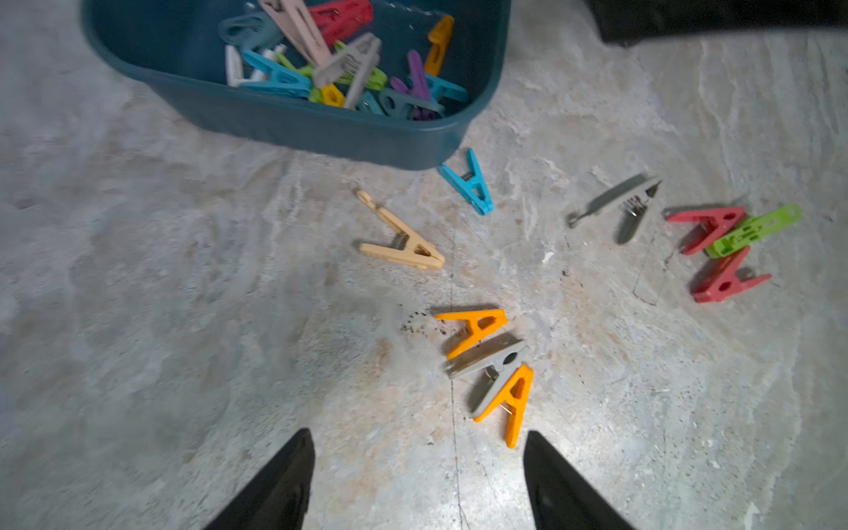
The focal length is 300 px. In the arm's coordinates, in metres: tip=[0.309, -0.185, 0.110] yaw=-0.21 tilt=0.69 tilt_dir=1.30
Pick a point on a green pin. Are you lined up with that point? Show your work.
Green pin: pixel (758, 227)
Where the gripper would land if lowered straight down: (411, 388)
Offset right in the image ≈ 0.248 m
Offset up in the image ≈ 0.102 m
Image right, in the arm's axes = (cos(yaw), sin(yaw)) = (cos(-0.21), sin(-0.21)) = (0.978, -0.208)
Image up, in the arm's axes = (-sin(yaw), cos(yaw)) = (0.208, 0.978)
Move = offset right * image right + offset up * image up = 0.248 * (0.978, -0.208) + 0.102 * (0.208, 0.978) = (0.264, 0.048) m
Goal = tip + move = (0.309, -0.185) + (0.264, 0.048) = (0.573, -0.137) m
Distance to move = sqrt(0.264^2 + 0.048^2) = 0.268 m
Lined up (within 0.02 m)? 0.268 >= 0.02, so no
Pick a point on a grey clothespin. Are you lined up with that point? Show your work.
Grey clothespin: pixel (501, 361)
Where the gripper would land if lowered straight down: (411, 388)
Offset right in the image ≈ 0.058 m
Offset up in the image ≈ 0.016 m
Image right, in the arm's axes = (cos(yaw), sin(yaw)) = (cos(-0.21), sin(-0.21)) = (0.978, -0.208)
Image up, in the arm's axes = (-sin(yaw), cos(yaw)) = (0.208, 0.978)
Move = offset right * image right + offset up * image up = 0.058 * (0.978, -0.208) + 0.016 * (0.208, 0.978) = (0.060, 0.004) m
Goal = tip + move = (0.309, -0.185) + (0.060, 0.004) = (0.369, -0.181) m
Distance to move = sqrt(0.060^2 + 0.004^2) = 0.060 m
Lined up (within 0.02 m)? 0.060 >= 0.02, so no
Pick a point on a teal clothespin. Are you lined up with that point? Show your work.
Teal clothespin: pixel (469, 184)
Where the gripper would land if lowered straight down: (411, 388)
Offset right in the image ≈ 0.042 m
Offset up in the image ≈ 0.133 m
Image right, in the arm's axes = (cos(yaw), sin(yaw)) = (cos(-0.21), sin(-0.21)) = (0.978, -0.208)
Image up, in the arm's axes = (-sin(yaw), cos(yaw)) = (0.208, 0.978)
Move = offset right * image right + offset up * image up = 0.042 * (0.978, -0.208) + 0.133 * (0.208, 0.978) = (0.069, 0.121) m
Goal = tip + move = (0.309, -0.185) + (0.069, 0.121) = (0.378, -0.064) m
Distance to move = sqrt(0.069^2 + 0.121^2) = 0.139 m
Lined up (within 0.02 m)? 0.139 >= 0.02, so no
